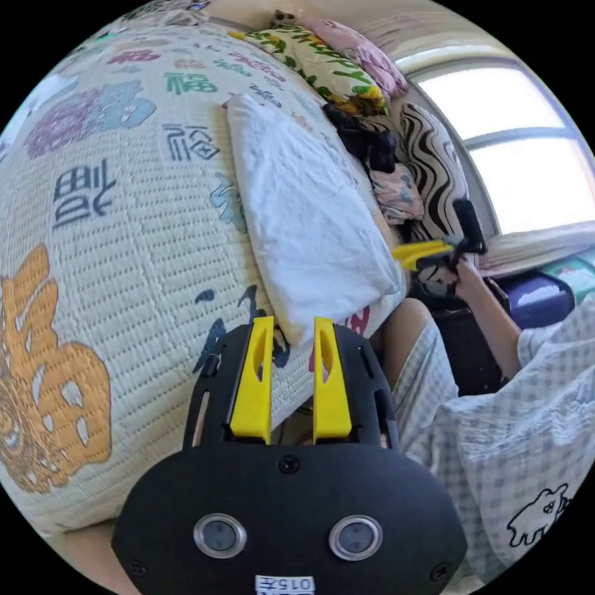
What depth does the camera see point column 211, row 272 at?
approximately 174 millimeters
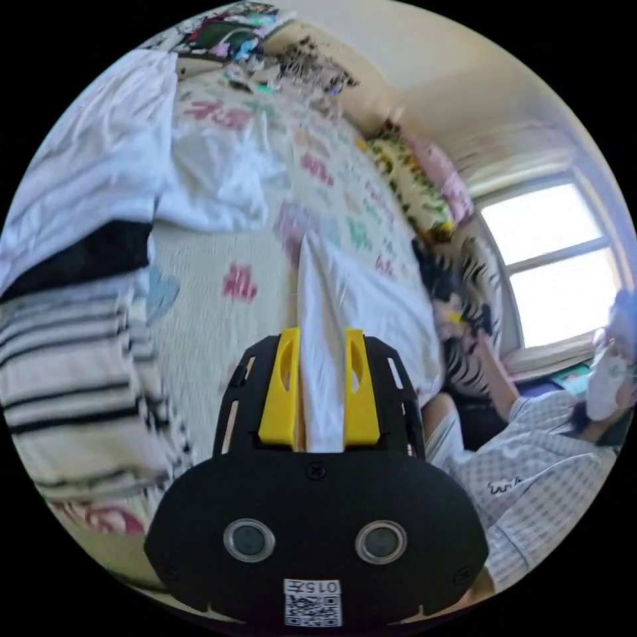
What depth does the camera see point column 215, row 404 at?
approximately 193 millimeters
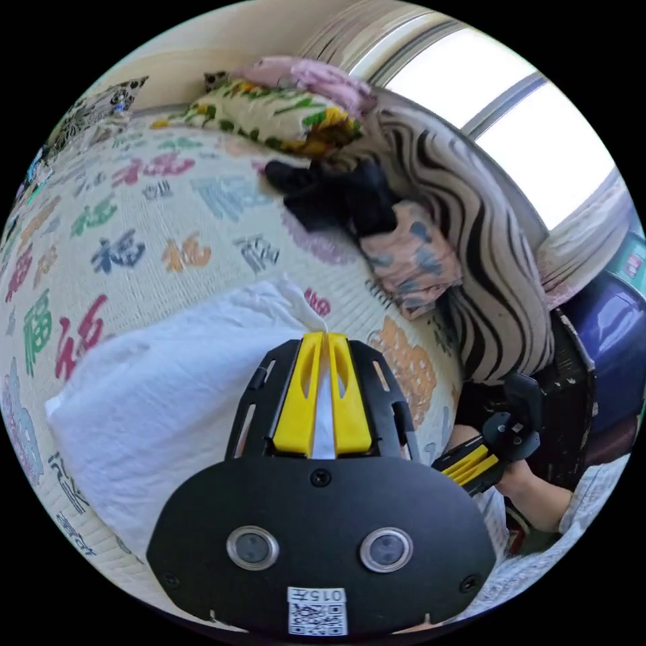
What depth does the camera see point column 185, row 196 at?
approximately 243 millimeters
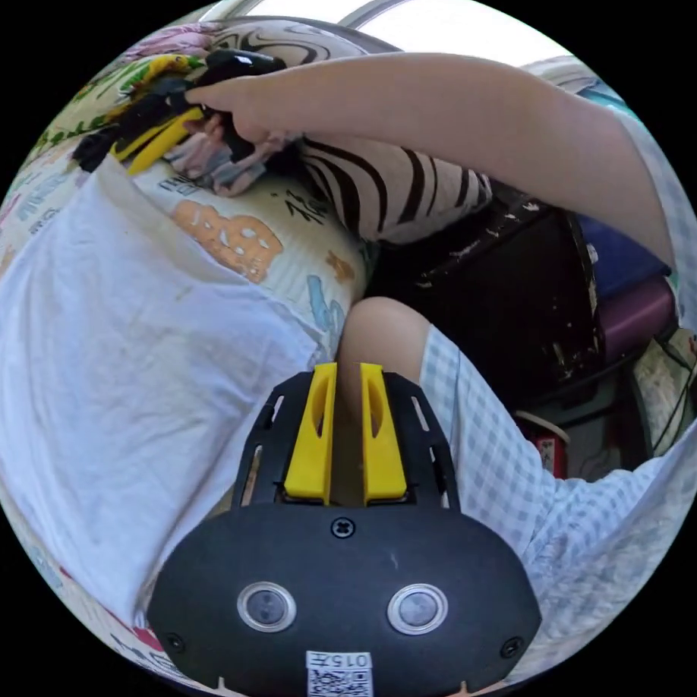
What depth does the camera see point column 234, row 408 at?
approximately 102 millimeters
